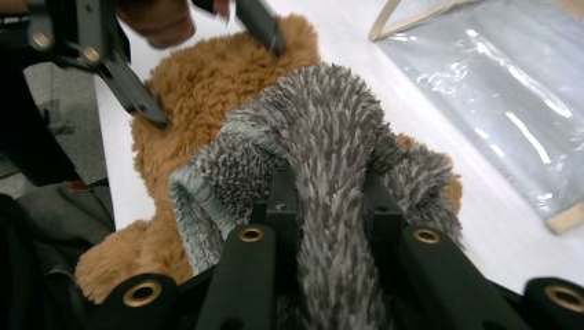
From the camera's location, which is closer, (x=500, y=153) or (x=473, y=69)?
(x=500, y=153)

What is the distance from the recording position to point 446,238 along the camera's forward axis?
0.070 m

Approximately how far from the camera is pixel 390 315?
7.1 centimetres

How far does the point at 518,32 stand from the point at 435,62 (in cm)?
10.3

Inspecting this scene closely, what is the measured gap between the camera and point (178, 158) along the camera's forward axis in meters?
0.164

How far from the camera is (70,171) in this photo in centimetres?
48.7

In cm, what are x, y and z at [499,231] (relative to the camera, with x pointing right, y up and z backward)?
(14.5, -4.7, -20.8)

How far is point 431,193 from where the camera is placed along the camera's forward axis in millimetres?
107

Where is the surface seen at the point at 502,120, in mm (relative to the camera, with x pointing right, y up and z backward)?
(182, 39, -257)

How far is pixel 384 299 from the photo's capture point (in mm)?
72

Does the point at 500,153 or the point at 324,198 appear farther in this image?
the point at 500,153

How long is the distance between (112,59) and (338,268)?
14.7 centimetres

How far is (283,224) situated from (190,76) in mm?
131

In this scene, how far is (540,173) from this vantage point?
8.98 inches

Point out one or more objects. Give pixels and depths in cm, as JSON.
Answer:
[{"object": "brown teddy bear", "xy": [207, 83], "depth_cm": 17.3}]

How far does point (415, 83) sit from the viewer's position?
28.9 cm

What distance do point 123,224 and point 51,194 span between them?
18.9 cm

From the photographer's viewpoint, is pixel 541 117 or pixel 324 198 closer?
pixel 324 198
